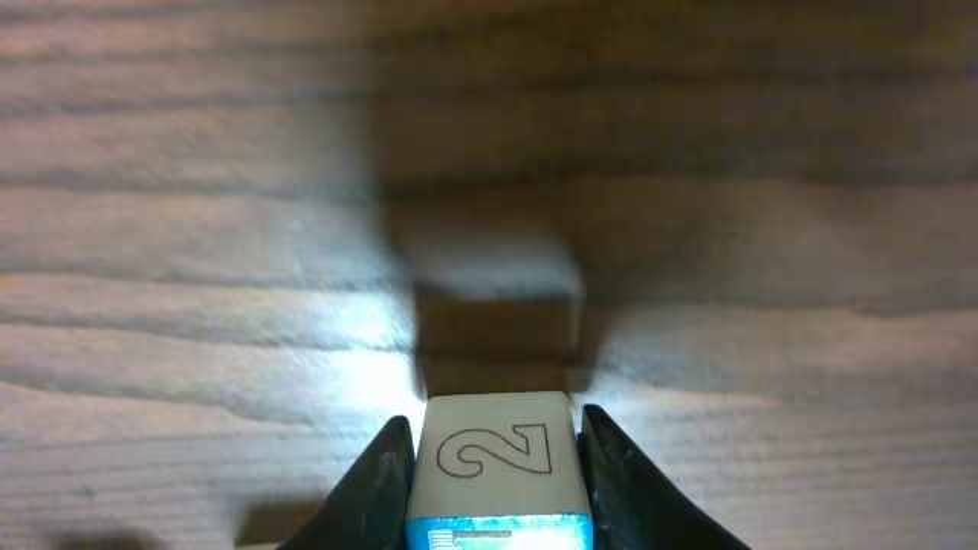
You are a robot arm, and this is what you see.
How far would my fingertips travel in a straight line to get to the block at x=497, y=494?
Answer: 1.5 centimetres
